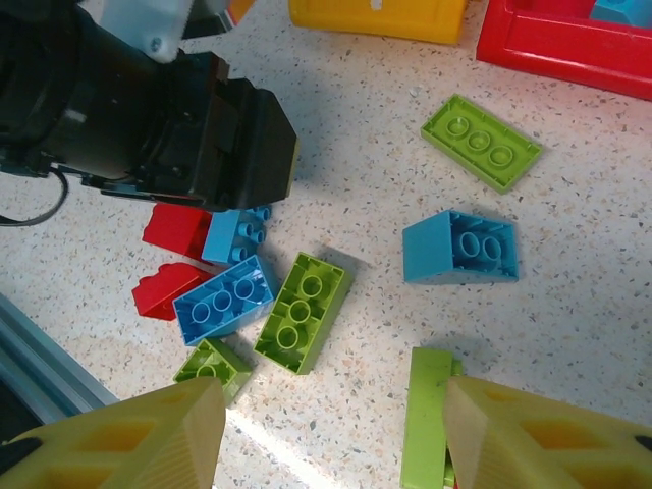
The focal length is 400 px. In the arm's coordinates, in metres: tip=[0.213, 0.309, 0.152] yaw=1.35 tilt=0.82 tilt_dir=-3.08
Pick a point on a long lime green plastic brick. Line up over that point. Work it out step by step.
Long lime green plastic brick: pixel (428, 418)
Spot straight below the gripper: (406, 387)
Gap right in the image ≈ 0.012 m
Gap up in the image ≈ -0.014 m
Image right, in the arm's axes = (cos(yaw), sin(yaw)) = (cos(1.35), sin(1.35)) = (0.219, 0.976)
Image up, in the arm's axes = (-sin(yaw), cos(yaw)) = (-0.976, 0.219)
Move = gap right × image right + gap up × image up = 0.012 × (0.219, 0.976) + (-0.014) × (-0.976, 0.219) = (0.016, 0.009) m
New position = tip + move = (0.213, 0.309) + (0.016, 0.009) = (0.229, 0.318) m
Length of the move = √(0.016² + 0.009²) = 0.018 m
Already lined up (within 0.02 m)? 0.018 < 0.02, so yes
